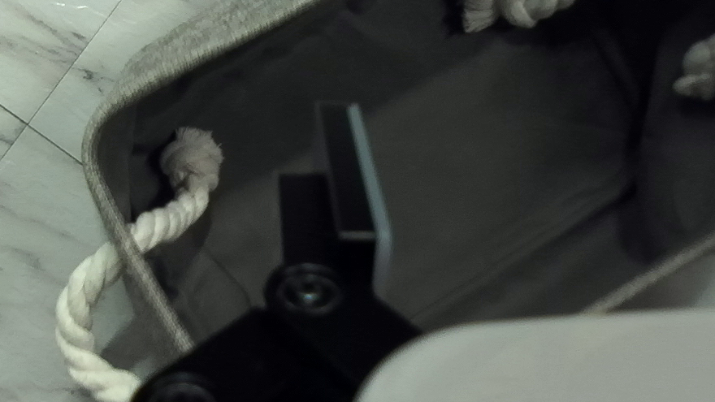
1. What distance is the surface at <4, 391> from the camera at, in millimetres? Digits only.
448
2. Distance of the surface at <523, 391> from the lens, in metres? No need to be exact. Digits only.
0.08
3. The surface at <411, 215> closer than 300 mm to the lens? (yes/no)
no
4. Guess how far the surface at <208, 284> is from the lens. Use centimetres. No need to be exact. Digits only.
46
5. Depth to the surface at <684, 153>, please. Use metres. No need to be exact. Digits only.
0.49
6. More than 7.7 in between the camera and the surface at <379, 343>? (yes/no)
no
